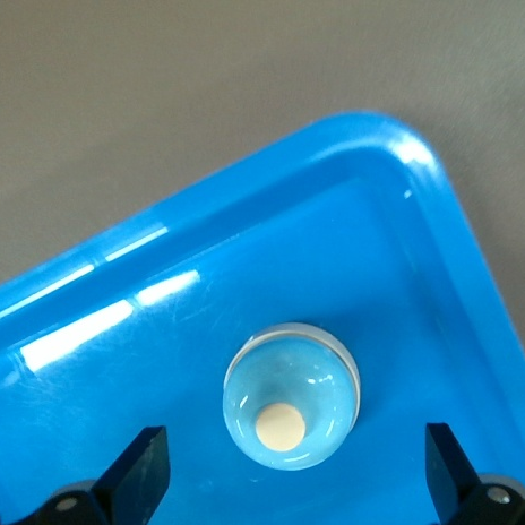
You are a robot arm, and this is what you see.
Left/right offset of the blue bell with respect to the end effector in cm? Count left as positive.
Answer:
+0.2
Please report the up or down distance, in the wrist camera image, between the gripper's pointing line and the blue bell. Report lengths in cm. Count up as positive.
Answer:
+0.5
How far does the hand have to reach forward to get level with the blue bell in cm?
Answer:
1.0
